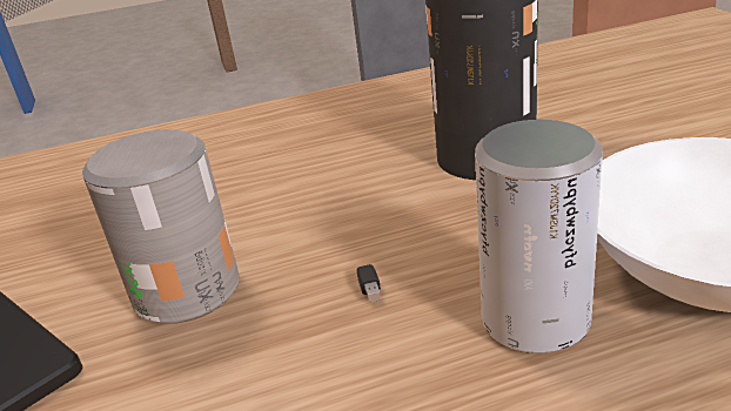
Depth of the can at (x=163, y=223) from the viewer? Report lengths in cm. No need to be exact.
42
Is the surface at (x=428, y=284) nearer to the point the photo was taken from than the surface at (x=415, y=83)? Write 1 for yes and 0 for no.
1
What's the camera's distance to the plug at (x=369, y=282)? Report lengths in cm. No need to be exact.
46
If I'm looking through this camera, how far away is the surface at (x=475, y=248)? Report lengths in cm. No need to be exact.
49
